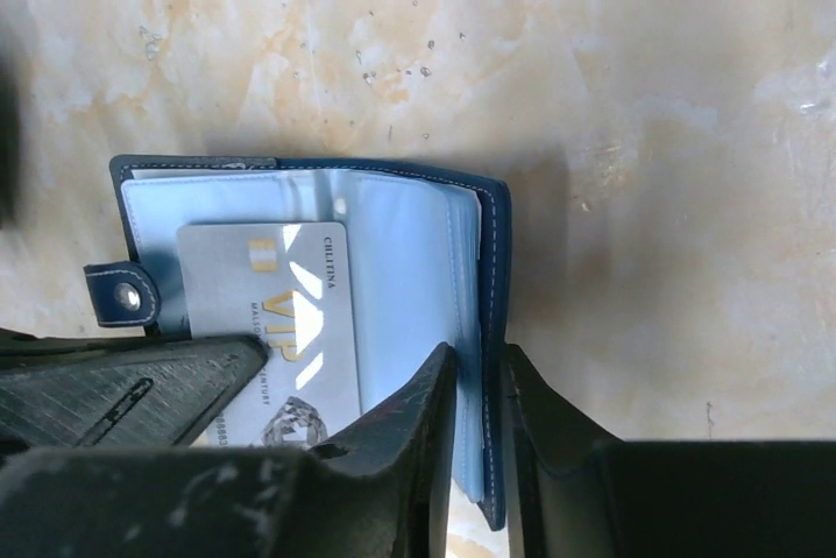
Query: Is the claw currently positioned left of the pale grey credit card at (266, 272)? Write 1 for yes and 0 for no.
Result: 0
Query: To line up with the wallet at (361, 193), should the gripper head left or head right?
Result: Left
